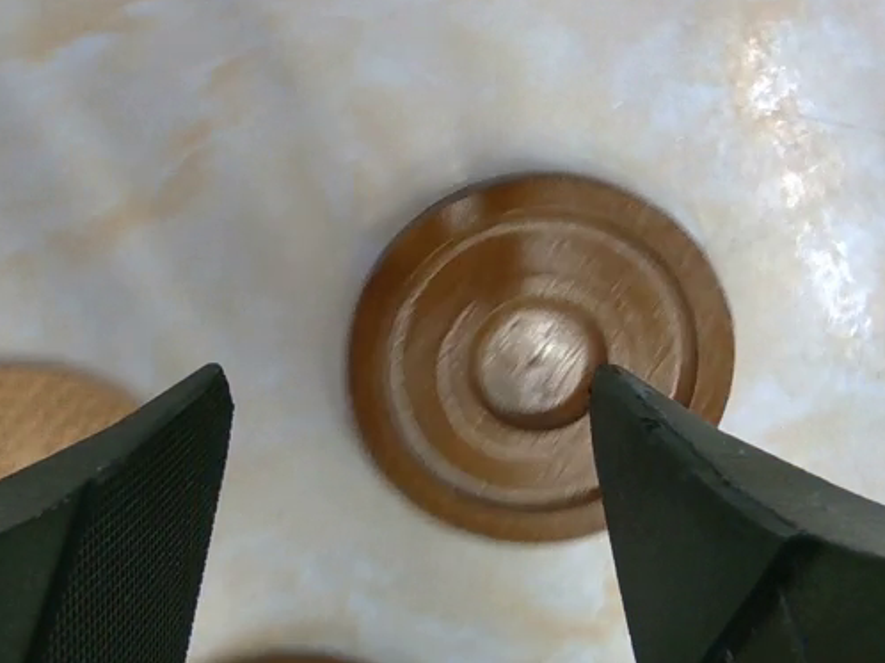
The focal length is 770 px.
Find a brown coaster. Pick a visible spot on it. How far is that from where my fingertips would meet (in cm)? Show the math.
Where the fingertips would meet: pixel (409, 386), depth: about 14.9 cm
Brown coaster: pixel (539, 281), depth: about 21.5 cm
Forward = object depth - fingertip depth = 21.5 - 14.9 = 6.6 cm
Right of the fingertips: about 3.6 cm
Down from the fingertips: about -2.1 cm
Straight-line distance = sqrt(forward^2 + right^2 + down^2) = sqrt(6.6^2 + 3.6^2 + (-2.1)^2) = 7.8 cm
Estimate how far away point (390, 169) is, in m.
0.208
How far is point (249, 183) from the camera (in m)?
0.208
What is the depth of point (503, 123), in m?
0.205
